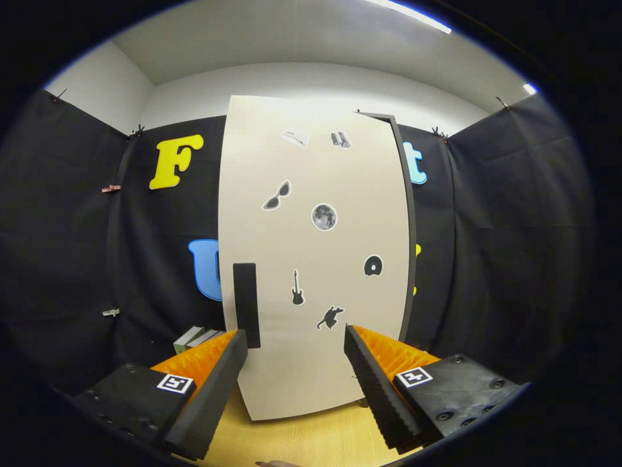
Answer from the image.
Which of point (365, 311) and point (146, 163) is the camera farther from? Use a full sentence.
Seen from the camera, of point (365, 311) and point (146, 163) the further one is point (146, 163).
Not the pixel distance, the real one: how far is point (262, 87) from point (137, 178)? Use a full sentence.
Point (262, 87) and point (137, 178) are 88.0 centimetres apart.
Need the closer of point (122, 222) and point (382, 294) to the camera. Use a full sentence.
In this photo, of point (122, 222) and point (382, 294), the one closer to the camera is point (382, 294).
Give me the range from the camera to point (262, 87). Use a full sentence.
Point (262, 87) lies at roughly 91.2 centimetres from the camera.
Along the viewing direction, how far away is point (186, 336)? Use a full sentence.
The depth of point (186, 336) is 50.5 centimetres.
